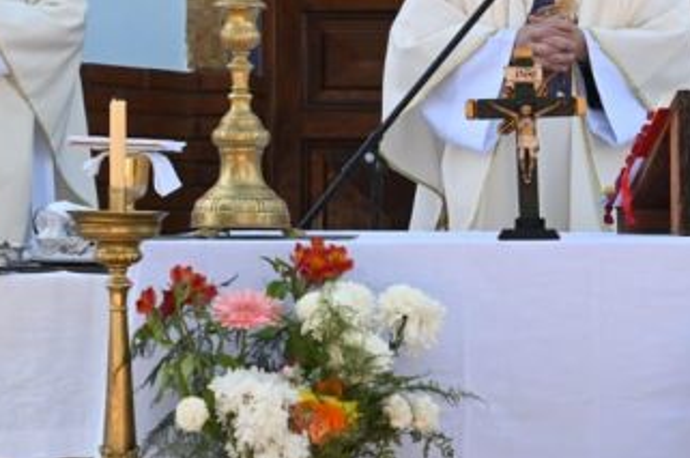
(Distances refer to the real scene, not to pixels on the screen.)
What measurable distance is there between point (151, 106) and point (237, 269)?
3491 mm

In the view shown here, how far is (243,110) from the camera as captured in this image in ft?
16.8

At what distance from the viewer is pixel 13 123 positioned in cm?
749

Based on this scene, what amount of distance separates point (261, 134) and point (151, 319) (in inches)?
26.7

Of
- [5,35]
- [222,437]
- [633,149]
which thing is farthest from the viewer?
[5,35]

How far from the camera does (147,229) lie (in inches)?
178

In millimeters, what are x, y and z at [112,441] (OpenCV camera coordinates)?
(-469, 431, 4609)

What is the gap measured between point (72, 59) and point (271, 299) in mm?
3169

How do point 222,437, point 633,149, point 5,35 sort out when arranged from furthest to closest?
point 5,35
point 633,149
point 222,437

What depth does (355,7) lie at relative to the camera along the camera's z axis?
851 centimetres

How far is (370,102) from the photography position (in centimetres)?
846

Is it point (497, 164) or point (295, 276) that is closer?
point (295, 276)

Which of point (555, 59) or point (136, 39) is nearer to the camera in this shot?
point (555, 59)

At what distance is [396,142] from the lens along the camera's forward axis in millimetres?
6411

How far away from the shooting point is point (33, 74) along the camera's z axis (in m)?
7.44

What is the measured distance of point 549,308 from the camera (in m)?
4.74

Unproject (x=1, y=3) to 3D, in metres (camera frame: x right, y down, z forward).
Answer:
(-1.12, -0.74, 7.42)

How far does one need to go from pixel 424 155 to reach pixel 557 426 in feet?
5.86

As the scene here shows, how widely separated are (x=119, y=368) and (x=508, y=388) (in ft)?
2.69

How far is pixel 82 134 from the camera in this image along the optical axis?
7.61 metres

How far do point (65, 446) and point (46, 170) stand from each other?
8.36ft

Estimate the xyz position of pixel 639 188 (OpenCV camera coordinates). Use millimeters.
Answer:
(697, -97, 5302)
